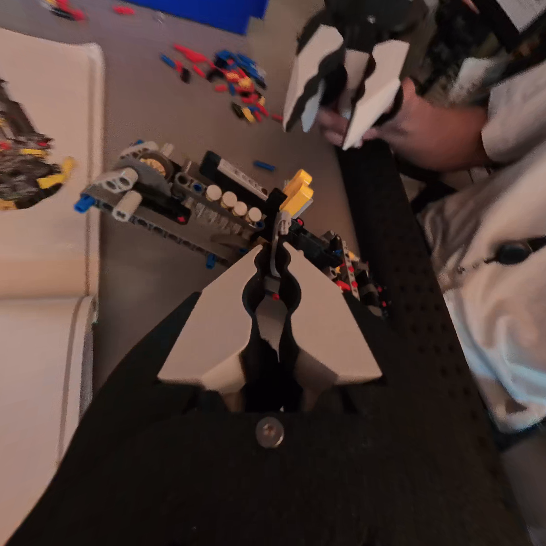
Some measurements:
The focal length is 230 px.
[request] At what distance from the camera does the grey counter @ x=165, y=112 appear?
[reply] 24.1 cm
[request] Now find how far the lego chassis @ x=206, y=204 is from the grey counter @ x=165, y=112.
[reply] 19.3 cm
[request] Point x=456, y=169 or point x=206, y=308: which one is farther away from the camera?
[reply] point x=456, y=169
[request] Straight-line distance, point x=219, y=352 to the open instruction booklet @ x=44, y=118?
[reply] 25.6 cm
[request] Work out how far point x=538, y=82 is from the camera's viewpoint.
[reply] 36.4 cm
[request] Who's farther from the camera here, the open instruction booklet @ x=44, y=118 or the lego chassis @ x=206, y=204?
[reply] the open instruction booklet
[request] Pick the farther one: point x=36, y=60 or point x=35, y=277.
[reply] point x=36, y=60
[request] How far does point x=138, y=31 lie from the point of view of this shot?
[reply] 27.1 cm
